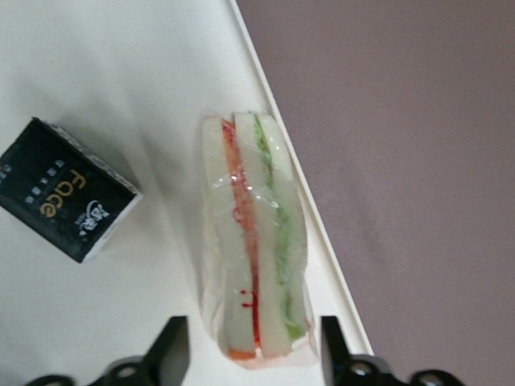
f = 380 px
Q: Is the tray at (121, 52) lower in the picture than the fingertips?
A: No
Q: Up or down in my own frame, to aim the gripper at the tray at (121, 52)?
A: Up
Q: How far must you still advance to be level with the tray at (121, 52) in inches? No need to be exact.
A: Approx. 4 inches
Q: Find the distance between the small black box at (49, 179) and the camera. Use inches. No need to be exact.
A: Approx. 9 inches
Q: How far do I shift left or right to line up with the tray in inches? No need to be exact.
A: Left 4 inches
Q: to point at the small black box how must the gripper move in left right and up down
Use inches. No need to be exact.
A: Left 5 inches, up 2 inches
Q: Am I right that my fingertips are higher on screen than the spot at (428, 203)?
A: No
